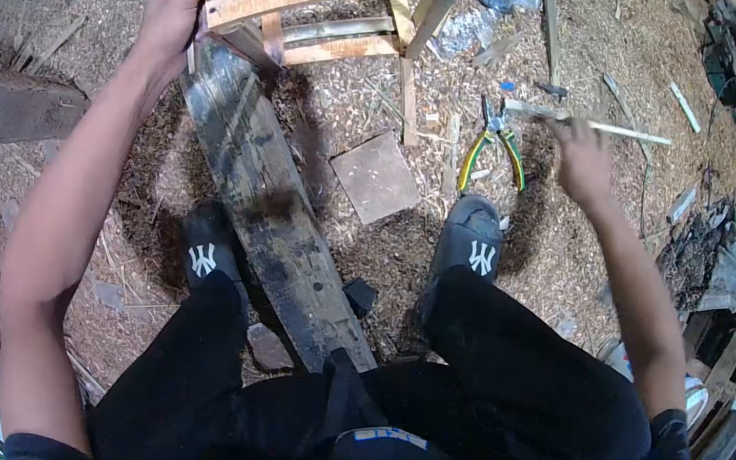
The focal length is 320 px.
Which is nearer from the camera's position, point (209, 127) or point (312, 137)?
point (209, 127)

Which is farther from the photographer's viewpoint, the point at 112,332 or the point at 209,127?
the point at 112,332

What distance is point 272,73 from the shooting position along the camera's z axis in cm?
42.9

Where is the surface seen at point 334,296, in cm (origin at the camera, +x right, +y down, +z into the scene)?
(-5.3, 10.7, 49.5)

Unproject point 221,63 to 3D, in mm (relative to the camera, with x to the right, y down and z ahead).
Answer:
(-207, -240, 371)

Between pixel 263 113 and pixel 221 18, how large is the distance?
19.9 centimetres

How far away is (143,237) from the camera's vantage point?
495mm

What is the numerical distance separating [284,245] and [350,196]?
129 mm

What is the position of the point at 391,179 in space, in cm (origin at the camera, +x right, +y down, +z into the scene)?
(3.8, -7.9, 48.6)

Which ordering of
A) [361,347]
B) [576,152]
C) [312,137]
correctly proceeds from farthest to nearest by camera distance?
[361,347]
[312,137]
[576,152]

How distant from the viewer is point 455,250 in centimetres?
52.1

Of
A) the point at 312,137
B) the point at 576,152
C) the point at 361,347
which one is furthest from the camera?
the point at 361,347

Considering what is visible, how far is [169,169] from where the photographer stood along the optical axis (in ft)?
1.54

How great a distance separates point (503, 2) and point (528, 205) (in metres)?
0.38

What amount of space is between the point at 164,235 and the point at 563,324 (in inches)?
35.76

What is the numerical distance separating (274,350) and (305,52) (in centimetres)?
53.2

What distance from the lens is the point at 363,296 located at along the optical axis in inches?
21.73

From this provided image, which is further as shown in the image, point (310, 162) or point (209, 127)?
point (310, 162)

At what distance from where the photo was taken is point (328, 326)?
509 mm

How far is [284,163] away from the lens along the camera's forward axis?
0.43m

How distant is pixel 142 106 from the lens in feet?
0.69

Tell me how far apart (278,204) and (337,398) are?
284 millimetres

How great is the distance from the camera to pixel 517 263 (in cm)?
58.6
